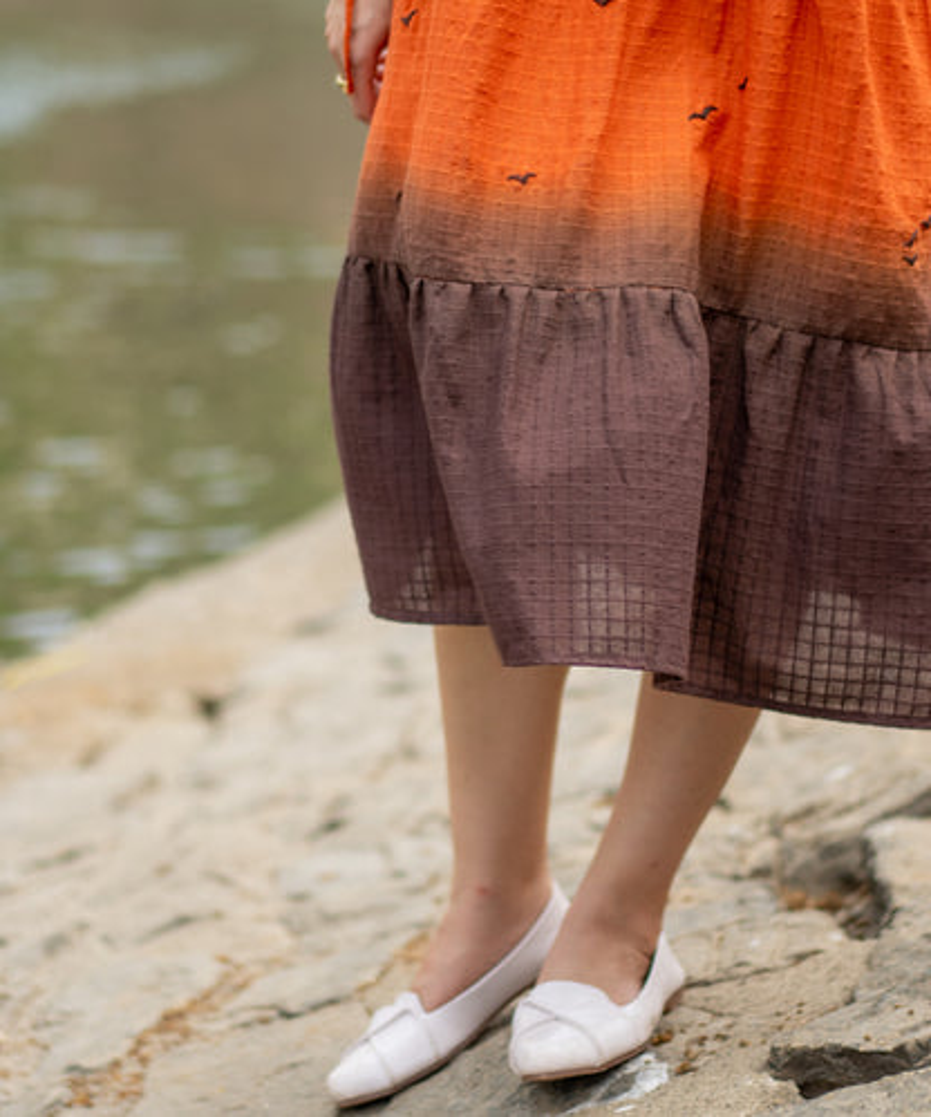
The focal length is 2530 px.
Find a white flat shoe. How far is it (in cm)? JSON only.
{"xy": [444, 1026], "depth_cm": 172.2}
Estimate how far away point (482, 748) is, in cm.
168.9
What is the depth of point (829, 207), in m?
1.53
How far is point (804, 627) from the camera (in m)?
1.55
